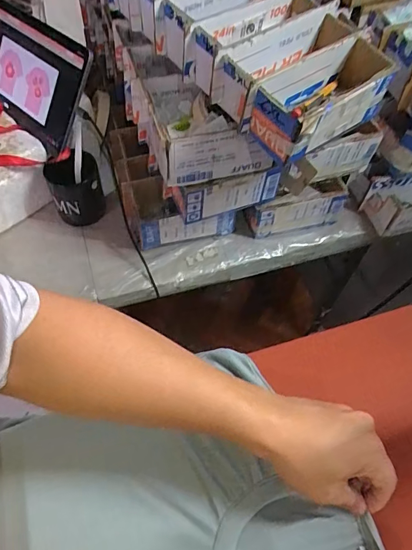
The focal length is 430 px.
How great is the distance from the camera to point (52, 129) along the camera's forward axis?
0.678 m

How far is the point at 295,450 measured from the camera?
33.2 centimetres

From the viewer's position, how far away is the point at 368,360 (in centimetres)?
46.8

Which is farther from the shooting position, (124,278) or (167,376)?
(124,278)

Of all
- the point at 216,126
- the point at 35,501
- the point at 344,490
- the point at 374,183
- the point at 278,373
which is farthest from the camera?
the point at 374,183

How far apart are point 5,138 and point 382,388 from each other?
24.94 inches

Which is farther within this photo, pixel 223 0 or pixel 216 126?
pixel 223 0

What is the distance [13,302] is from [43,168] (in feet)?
1.498

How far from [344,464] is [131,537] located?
0.196m

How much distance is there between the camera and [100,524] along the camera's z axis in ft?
1.244

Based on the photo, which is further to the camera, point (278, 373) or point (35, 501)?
point (278, 373)

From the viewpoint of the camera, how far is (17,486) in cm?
39.7

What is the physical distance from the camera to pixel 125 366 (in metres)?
0.309

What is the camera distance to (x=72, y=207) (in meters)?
0.664

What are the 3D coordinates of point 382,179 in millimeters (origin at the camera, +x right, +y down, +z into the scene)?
(289, -156, 699)

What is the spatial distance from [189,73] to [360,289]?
70.6 centimetres

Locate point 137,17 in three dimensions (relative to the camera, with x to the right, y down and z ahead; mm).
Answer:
(-94, -353, 584)

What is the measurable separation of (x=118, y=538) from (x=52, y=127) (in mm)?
580

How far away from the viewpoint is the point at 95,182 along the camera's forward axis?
2.179 feet

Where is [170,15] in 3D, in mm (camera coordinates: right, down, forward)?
(-44, -320, 524)

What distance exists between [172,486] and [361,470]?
168 millimetres

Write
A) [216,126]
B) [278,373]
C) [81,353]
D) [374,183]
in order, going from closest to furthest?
[81,353]
[278,373]
[216,126]
[374,183]

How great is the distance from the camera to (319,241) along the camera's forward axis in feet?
2.360
